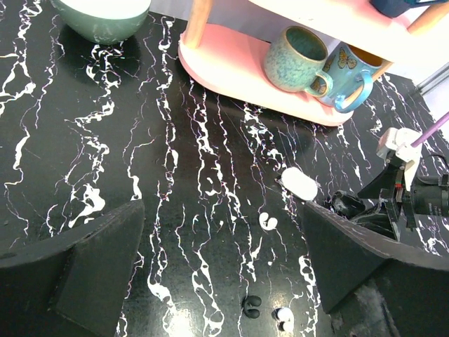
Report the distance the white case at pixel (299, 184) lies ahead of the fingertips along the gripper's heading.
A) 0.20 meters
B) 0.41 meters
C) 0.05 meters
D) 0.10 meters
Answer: A
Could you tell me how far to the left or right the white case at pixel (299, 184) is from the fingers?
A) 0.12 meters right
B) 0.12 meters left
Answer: A
